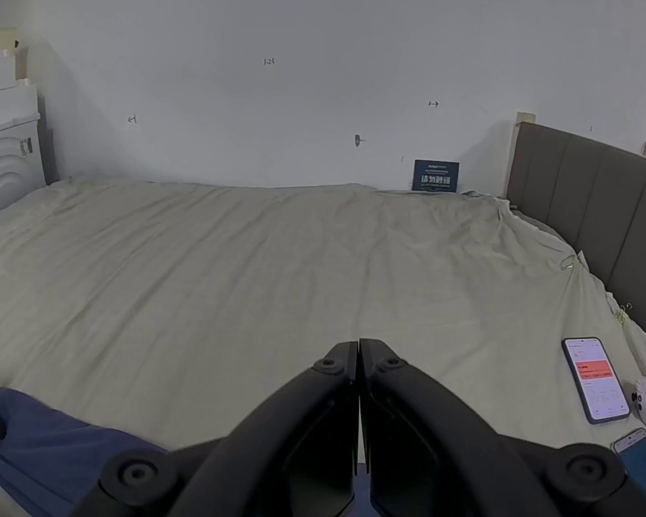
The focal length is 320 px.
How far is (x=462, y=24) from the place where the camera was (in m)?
0.819

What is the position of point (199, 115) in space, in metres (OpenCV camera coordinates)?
(-0.499, -0.538, 1.094)

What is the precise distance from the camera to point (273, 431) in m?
0.065

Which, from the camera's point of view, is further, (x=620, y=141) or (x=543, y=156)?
(x=620, y=141)

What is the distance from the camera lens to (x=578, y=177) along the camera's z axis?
573 mm

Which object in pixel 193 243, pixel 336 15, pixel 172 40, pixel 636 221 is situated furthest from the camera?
pixel 172 40

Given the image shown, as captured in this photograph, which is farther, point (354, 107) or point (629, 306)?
point (354, 107)

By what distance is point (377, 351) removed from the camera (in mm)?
100

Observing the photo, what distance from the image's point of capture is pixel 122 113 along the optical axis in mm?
1114

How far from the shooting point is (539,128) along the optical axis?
76.3 centimetres

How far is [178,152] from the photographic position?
117.6 cm

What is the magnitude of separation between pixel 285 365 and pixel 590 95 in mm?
1456

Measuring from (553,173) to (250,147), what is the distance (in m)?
1.044

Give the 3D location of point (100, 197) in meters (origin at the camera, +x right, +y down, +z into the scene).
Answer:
(-0.836, -0.186, 0.984)

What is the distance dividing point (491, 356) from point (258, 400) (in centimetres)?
33.4

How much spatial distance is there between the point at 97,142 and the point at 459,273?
1.575 meters

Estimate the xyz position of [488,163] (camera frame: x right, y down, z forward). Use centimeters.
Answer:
(63.9, -35.6, 106.4)

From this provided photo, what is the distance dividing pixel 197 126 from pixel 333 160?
56.6cm

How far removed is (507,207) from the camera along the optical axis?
2.769 feet

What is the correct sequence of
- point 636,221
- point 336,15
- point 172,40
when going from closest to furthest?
1. point 636,221
2. point 336,15
3. point 172,40

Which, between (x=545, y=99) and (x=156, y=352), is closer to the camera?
(x=156, y=352)

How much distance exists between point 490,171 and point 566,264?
2.088ft

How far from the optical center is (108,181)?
1.164m
